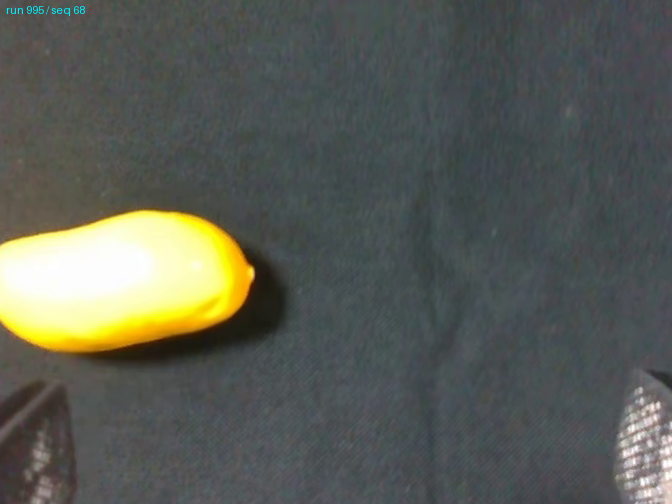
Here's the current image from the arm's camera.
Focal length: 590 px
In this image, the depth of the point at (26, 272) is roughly 27.2 cm.
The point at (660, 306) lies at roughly 32.7 cm from the camera.
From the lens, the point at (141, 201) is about 32.3 cm away.
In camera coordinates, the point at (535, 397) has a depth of 32.0 cm.
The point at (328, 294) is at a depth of 32.1 cm.
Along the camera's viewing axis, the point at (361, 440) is 31.4 cm out.
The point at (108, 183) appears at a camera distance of 32.3 cm.
